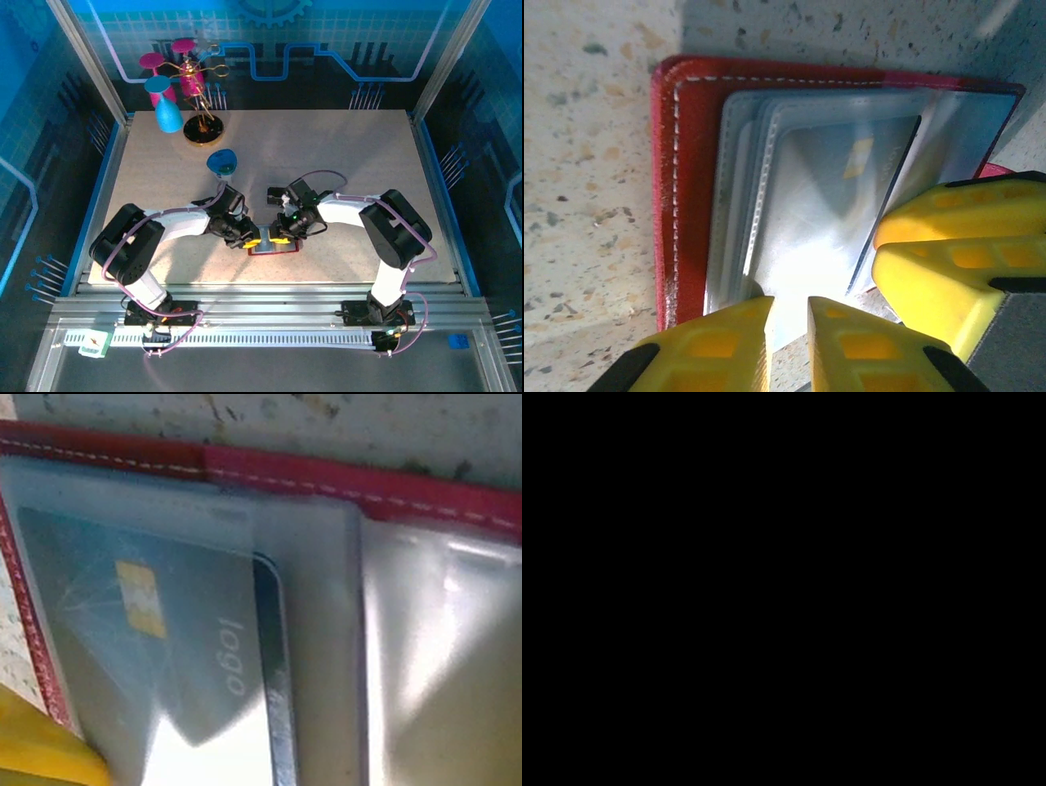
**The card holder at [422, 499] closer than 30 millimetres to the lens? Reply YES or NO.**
NO

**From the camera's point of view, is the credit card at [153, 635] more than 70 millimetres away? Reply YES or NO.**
YES

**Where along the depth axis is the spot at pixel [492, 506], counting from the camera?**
around 59 millimetres

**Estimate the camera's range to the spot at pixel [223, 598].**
around 82 millimetres

